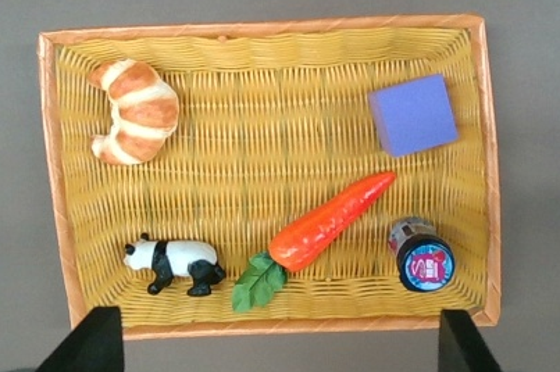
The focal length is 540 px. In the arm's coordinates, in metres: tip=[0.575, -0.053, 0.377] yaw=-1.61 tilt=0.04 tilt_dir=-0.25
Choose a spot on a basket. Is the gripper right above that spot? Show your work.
Basket: at (274, 138)
Where the gripper would land: (301, 183)
Error right in the image ≈ -0.026 m
Error up in the image ≈ 0.046 m
Image right, in the arm's axes = (cos(yaw), sin(yaw)) = (cos(-1.61), sin(-1.61)) = (-0.039, -0.999)
Image up, in the arm's axes = (-sin(yaw), cos(yaw)) = (0.999, -0.039)
Move = error right × image right + error up × image up = -0.026 × (-0.039, -0.999) + 0.046 × (0.999, -0.039) = (0.047, 0.024) m
New position = tip + move = (0.575, -0.053) + (0.047, 0.024) = (0.622, -0.029) m
Distance to move = √(0.047² + 0.024²) = 0.053 m
Lined up (within 0.02 m)? 0.053 ≥ 0.02, so no
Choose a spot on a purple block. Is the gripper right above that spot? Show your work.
Purple block: at (413, 114)
Where the gripper would land: (301, 183)
Error right in the image ≈ 0.101 m
Error up in the image ≈ 0.067 m
Image right, in the arm's axes = (cos(yaw), sin(yaw)) = (cos(-1.61), sin(-1.61)) = (-0.039, -0.999)
Image up, in the arm's axes = (-sin(yaw), cos(yaw)) = (0.999, -0.039)
Move = error right × image right + error up × image up = 0.101 × (-0.039, -0.999) + 0.067 × (0.999, -0.039) = (0.063, -0.104) m
New position = tip + move = (0.575, -0.053) + (0.063, -0.104) = (0.638, -0.157) m
Distance to move = √(0.063² + (-0.104)²) = 0.122 m
Lined up (within 0.02 m)? 0.122 ≥ 0.02, so no
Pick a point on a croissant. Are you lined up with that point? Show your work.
Croissant: at (145, 103)
Where the gripper would land: (301, 183)
Error right in the image ≈ -0.138 m
Error up in the image ≈ 0.082 m
Image right, in the arm's axes = (cos(yaw), sin(yaw)) = (cos(-1.61), sin(-1.61)) = (-0.039, -0.999)
Image up, in the arm's axes = (-sin(yaw), cos(yaw)) = (0.999, -0.039)
Move = error right × image right + error up × image up = -0.138 × (-0.039, -0.999) + 0.082 × (0.999, -0.039) = (0.087, 0.135) m
New position = tip + move = (0.575, -0.053) + (0.087, 0.135) = (0.662, 0.082) m
Distance to move = √(0.087² + 0.135²) = 0.161 m
Lined up (within 0.02 m)? 0.161 ≥ 0.02, so no
